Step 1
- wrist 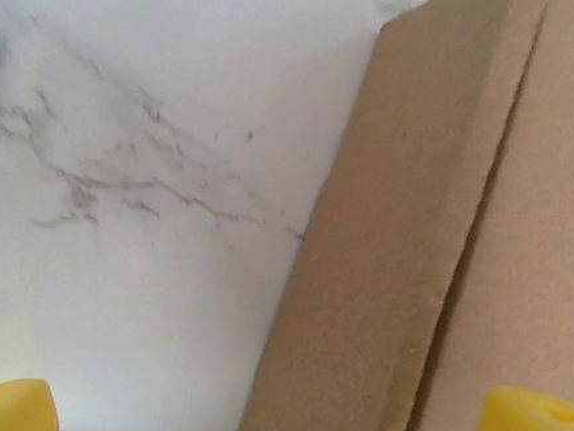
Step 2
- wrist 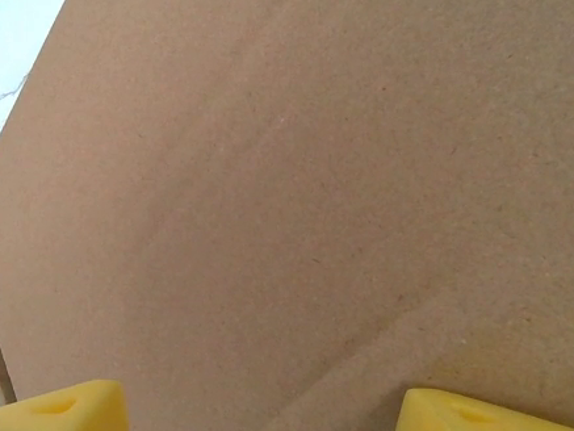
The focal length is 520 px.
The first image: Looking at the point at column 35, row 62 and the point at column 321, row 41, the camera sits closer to the point at column 35, row 62.
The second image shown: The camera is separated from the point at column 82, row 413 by seven centimetres.
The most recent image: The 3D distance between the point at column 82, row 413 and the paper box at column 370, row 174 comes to seven centimetres.
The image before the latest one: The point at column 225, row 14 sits thirteen centimetres from the camera.
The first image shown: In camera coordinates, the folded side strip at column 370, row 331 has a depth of eleven centimetres.
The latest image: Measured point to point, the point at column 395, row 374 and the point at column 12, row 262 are sixteen centimetres apart.
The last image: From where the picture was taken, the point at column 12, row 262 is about nineteen centimetres away.
